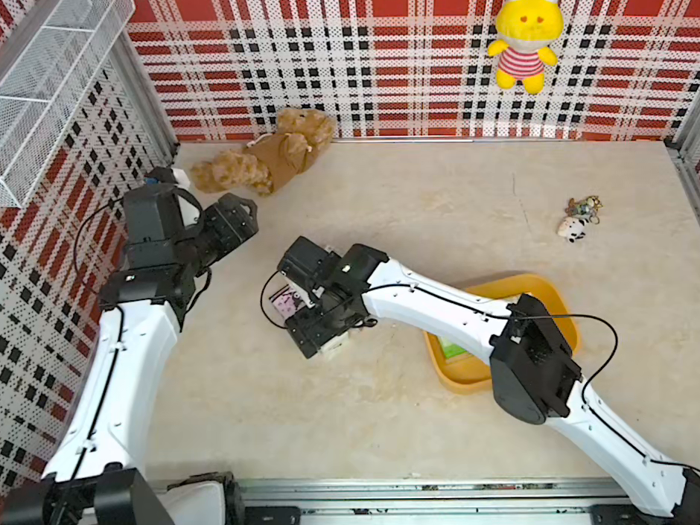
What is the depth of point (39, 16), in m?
0.825
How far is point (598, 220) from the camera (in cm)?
110.2
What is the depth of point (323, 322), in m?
0.812
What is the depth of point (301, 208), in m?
1.122
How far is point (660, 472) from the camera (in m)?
0.644
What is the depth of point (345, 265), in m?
0.697
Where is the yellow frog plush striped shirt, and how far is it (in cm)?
(529, 19), 92.8 cm
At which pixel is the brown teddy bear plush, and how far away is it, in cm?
(263, 164), 107.4 cm
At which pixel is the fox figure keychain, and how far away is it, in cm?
(591, 207), 110.2 cm
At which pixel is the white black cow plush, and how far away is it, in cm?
(573, 229), 106.4 cm
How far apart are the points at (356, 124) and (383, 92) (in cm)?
11.8
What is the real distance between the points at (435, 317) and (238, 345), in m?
0.463
